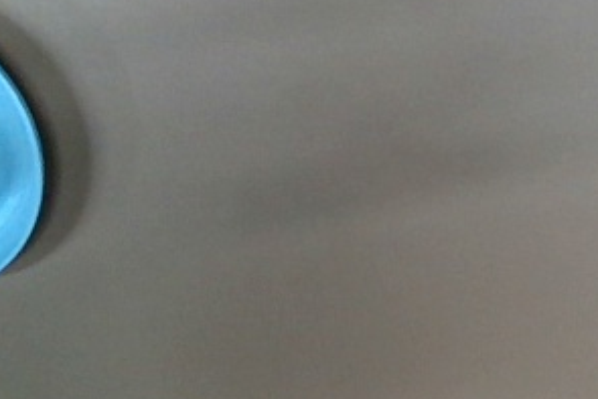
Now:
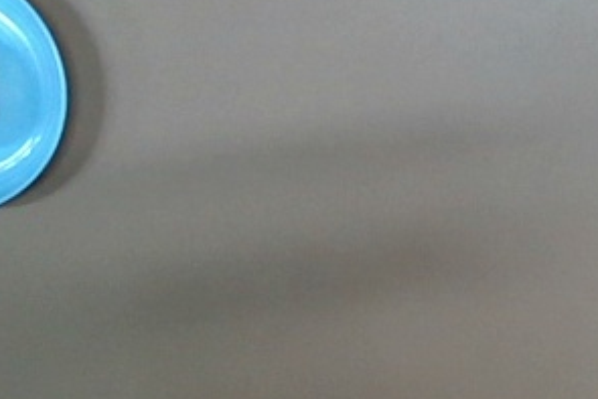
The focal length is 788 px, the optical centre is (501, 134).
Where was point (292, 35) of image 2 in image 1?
[307, 42]
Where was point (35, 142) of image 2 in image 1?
[14, 203]
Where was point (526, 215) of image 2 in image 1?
out of view
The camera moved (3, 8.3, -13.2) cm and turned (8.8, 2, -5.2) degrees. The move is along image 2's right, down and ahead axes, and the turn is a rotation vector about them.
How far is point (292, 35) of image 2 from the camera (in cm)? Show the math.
In image 1: (307, 42)
Lens distortion: small
Without the rotation = (307, 42) rotated by (-8.8, -2, 5.2) degrees = (283, 145)
Disparity in y = 145 − 35 = 110 px
Pixels from centre = 145 − 134 = 11 px
Depth = (focal length × move down − pixels from centre × move ahead) / disparity = (788 × 8.3 − 11 × (-13.2)) / 110 = (6540.4 − (-145.2)) / 110 = 6685.6 / 110 = 60.8 cm
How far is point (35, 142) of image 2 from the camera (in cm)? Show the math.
In image 1: (14, 203)
Lens distortion: small
Without the rotation = (14, 203) rotated by (-8.8, -2, 5.2) degrees = (-46, 282)
Disparity in y = 282 − 142 = 140 px
Pixels from centre = 282 − 134 = 148 px
Depth = (focal length × move down − pixels from centre × move ahead) / disparity = (788 × 8.3 − 148 × (-13.2)) / 140 = (6540.4 − (-1953.6)) / 140 = 8494 / 140 = 60.7 cm
